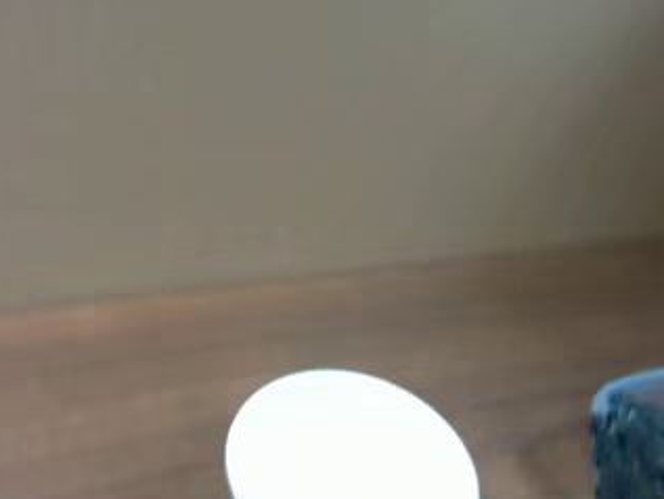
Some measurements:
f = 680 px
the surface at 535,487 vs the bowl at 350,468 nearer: bowl at 350,468
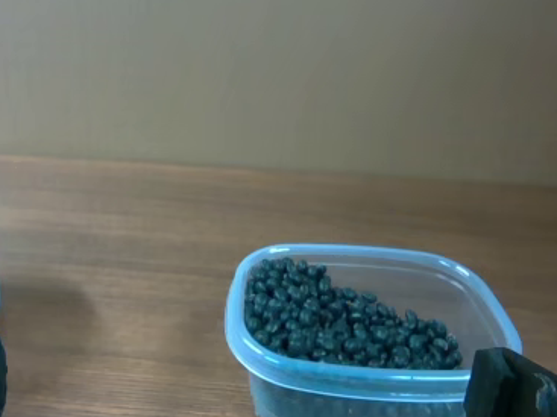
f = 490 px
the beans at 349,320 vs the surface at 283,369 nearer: surface at 283,369
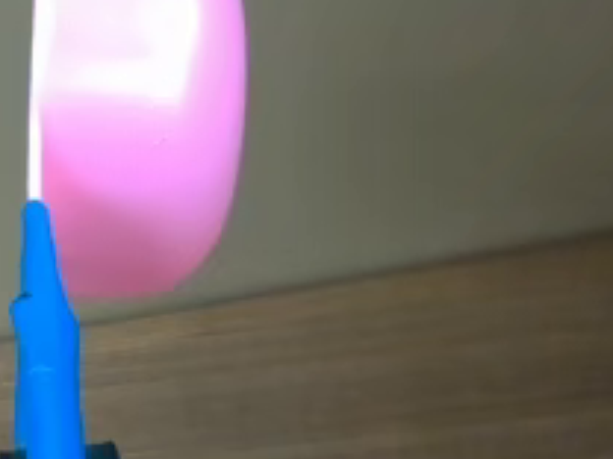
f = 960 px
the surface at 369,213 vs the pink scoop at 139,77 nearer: pink scoop at 139,77
